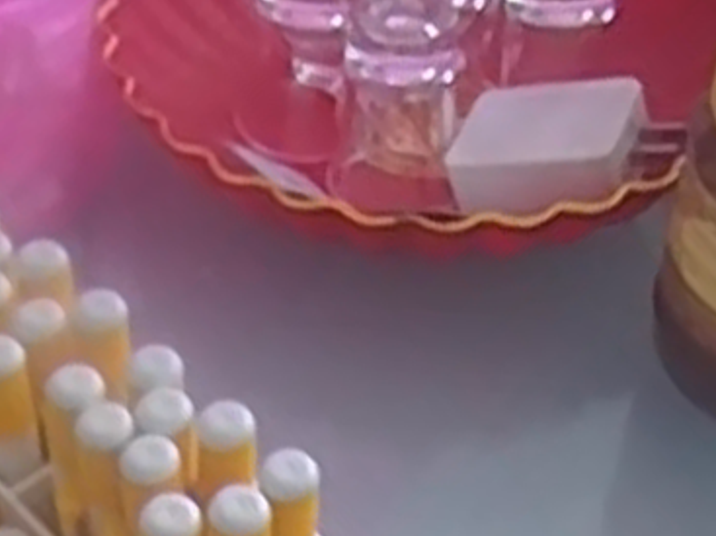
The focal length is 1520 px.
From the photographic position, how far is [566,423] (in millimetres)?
498

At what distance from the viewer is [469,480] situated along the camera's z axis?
510 millimetres

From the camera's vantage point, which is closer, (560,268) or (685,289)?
(685,289)

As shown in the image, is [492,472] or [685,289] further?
[492,472]

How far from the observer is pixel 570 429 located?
0.50m

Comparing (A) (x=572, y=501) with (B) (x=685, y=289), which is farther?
(A) (x=572, y=501)

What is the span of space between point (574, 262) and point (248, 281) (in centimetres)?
10.0

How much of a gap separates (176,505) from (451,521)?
29.0 centimetres

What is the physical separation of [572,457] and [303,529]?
0.876 feet

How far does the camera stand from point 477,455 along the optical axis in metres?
0.51

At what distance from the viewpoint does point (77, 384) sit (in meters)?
0.25

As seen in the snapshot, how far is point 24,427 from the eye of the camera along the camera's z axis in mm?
269

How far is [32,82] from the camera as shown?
44.7cm

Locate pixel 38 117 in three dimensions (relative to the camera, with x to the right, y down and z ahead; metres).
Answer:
(-0.095, -0.045, 0.458)

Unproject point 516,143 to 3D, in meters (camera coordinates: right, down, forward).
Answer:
(0.048, -0.038, 0.465)

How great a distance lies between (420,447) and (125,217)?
0.409 ft

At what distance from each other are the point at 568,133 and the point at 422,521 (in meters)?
0.14

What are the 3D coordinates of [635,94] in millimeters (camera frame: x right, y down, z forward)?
(85, -53, 469)

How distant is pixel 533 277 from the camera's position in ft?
1.55

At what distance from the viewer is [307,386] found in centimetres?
49.4

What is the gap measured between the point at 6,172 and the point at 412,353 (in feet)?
0.45
